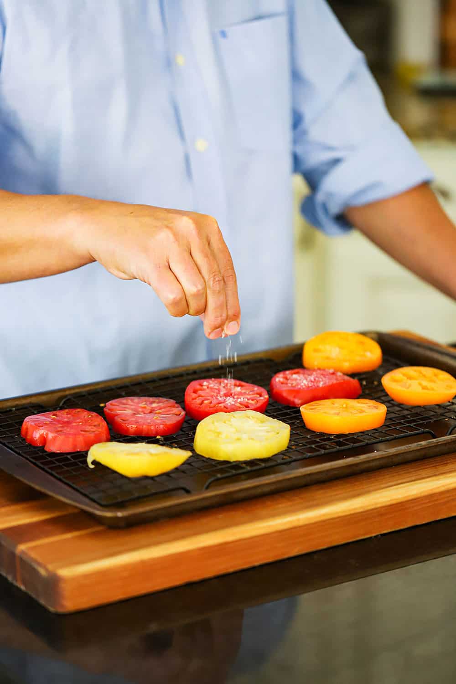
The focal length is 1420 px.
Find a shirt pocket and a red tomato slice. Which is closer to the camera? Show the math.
Shirt pocket: pixel (259, 81), depth ≈ 153.7 cm
Red tomato slice: pixel (312, 386), depth ≈ 128.4 cm
Compare the depths: 128.4 < 153.7
Answer: red tomato slice
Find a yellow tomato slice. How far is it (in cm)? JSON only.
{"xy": [136, 458], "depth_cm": 109.2}
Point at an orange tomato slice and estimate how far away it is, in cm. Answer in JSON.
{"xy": [343, 415], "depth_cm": 119.1}
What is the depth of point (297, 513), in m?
1.073
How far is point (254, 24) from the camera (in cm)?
151.8
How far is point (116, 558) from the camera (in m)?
1.016
